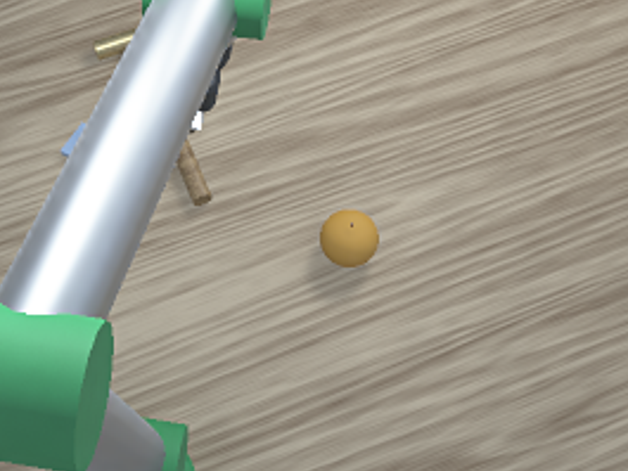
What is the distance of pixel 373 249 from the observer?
119.3 centimetres

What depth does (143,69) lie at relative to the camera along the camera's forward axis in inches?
23.57

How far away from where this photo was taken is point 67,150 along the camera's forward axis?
4.143 feet

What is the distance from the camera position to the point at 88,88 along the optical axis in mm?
1314

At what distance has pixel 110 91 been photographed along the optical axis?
59.4 centimetres

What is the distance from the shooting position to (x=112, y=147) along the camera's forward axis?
1.838 feet

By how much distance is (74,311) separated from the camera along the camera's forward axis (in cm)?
50.4

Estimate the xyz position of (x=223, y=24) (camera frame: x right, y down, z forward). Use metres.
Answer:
(-0.058, -0.136, 0.650)

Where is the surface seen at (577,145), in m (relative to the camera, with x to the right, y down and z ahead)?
(0.324, -0.114, 1.317)

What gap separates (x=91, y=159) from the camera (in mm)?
554

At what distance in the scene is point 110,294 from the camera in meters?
0.530
